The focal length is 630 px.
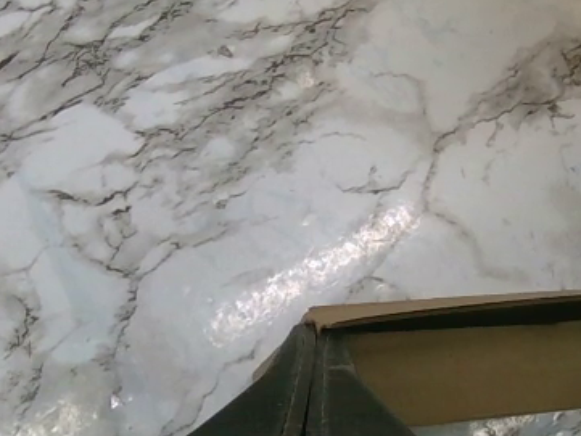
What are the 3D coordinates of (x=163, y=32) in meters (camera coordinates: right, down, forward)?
(-0.053, -0.077, 0.274)

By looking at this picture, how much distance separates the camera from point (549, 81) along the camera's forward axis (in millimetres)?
308

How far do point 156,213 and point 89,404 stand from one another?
0.07 metres

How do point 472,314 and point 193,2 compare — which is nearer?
point 472,314

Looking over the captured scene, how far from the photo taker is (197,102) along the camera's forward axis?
266mm

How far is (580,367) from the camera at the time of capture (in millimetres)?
159

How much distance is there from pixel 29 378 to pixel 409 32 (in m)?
0.22

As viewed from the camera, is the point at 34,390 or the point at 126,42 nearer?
the point at 34,390

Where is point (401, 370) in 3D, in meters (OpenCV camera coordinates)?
(0.027, 0.037, 0.150)

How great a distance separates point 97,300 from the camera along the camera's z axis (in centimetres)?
22.9

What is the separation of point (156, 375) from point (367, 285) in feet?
0.29

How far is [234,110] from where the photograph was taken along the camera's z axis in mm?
267

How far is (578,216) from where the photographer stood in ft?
0.93

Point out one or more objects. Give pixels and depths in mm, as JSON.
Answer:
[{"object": "box", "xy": [549, 364], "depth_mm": 157}]

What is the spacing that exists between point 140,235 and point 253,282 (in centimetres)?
4.5

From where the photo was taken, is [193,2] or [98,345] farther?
[193,2]

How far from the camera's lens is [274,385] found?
104mm

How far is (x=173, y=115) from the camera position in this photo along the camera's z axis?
26.1 cm
